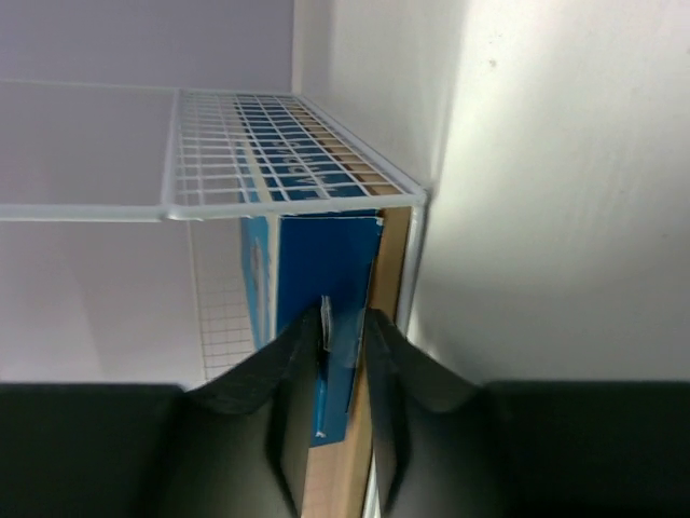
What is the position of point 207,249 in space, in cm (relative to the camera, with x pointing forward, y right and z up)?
(34.5, -11.0, 0.6)

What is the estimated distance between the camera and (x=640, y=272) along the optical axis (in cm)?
7.1

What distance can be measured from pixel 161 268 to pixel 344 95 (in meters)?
0.233

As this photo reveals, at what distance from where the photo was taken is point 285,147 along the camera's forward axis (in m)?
0.183

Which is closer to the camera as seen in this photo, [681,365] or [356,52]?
[681,365]

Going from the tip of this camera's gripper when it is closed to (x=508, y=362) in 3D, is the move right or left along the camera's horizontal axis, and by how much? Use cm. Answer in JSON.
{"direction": "right", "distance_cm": 4.4}

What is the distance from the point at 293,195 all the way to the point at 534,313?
7.8cm

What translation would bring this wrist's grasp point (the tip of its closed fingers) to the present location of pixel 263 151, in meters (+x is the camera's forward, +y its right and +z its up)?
(0.026, -0.030, 0.063)

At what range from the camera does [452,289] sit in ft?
0.419

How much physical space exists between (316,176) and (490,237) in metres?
0.068

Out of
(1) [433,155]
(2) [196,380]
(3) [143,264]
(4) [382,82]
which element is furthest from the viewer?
(2) [196,380]

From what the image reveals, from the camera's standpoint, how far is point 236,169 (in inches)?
6.01

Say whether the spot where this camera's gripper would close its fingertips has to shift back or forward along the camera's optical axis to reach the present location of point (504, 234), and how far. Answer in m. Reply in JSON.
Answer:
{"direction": "back", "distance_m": 0.045}

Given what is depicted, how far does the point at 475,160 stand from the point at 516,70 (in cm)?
2.4

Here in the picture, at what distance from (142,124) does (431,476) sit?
333 millimetres

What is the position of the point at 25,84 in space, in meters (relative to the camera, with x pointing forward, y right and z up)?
(0.282, -0.214, 0.116)

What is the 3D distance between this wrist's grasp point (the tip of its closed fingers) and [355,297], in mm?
9

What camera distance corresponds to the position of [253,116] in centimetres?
23.6

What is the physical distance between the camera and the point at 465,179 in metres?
0.118

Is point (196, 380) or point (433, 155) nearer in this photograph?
point (433, 155)

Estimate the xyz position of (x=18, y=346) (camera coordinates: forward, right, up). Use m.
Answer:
(0.359, -0.277, -0.076)

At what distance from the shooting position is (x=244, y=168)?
15.9 cm

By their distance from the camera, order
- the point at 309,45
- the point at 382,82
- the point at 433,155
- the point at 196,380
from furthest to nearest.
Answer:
the point at 196,380 > the point at 309,45 > the point at 382,82 > the point at 433,155

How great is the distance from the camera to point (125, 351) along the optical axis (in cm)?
38.9

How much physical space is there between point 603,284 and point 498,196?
35 millimetres

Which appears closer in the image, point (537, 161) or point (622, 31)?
point (622, 31)

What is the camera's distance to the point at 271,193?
0.134m
